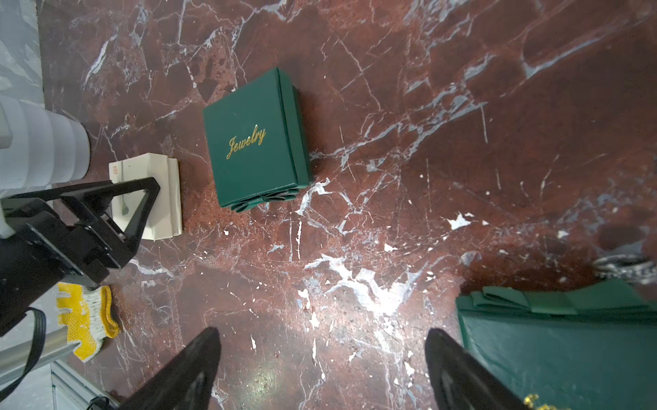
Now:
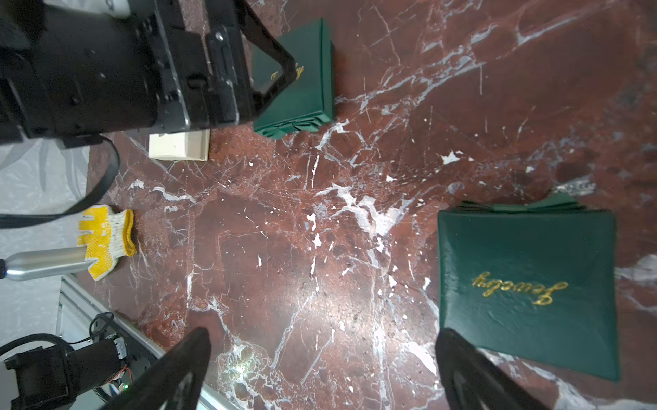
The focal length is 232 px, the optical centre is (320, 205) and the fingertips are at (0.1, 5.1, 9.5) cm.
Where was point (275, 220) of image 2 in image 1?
[263, 296]
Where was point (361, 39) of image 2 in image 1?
[330, 82]
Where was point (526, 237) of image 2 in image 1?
[583, 353]
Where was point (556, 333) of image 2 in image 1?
out of view
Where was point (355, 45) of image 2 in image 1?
[324, 89]
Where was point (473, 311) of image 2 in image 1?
out of view
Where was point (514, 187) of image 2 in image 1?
[545, 257]
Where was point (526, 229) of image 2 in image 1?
[582, 341]
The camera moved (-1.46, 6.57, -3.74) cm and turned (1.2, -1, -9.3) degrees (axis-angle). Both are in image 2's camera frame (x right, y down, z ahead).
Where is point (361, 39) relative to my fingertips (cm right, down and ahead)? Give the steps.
Same point in image 1: (330, 82)
Lens distortion: small, but non-square pixels can throw off triangulation
Depth by eye ~ 23.0 cm
Right of the camera ~ 4.2 cm
Down from the camera ~ -15.4 cm
Offset = (right, down, depth) - fingertips = (4.2, -15.4, 23.0) - (0.1, 5.1, 9.5) = (4.1, -20.5, 13.5) cm
Between the fingers? no
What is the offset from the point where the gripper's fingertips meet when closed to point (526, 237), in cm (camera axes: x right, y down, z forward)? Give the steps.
Same point in image 1: (583, 353)
Lens distortion: small
Without the rotation = (583, 353) rotated by (-1.2, 1, 9.3) degrees = (568, 406)
Shift in y = 406 - 237 = 169 px
Pixels from centre = 406 - 205 = 201 px
Depth = (focal length * move down - pixels from centre * move ahead) / shift = (232 * 6.57 - 201 * (-3.74)) / 169 = (1524.24 - (-751.74)) / 169 = 2275.98 / 169 = 13.5 cm
Right of the camera ~ 12.1 cm
Down from the camera ~ 1.7 cm
Offset = (right, down, depth) - fingertips = (12.1, 1.7, 13.5) - (0.1, 5.1, 9.5) = (12.0, -3.4, 4.0) cm
Between the fingers? no
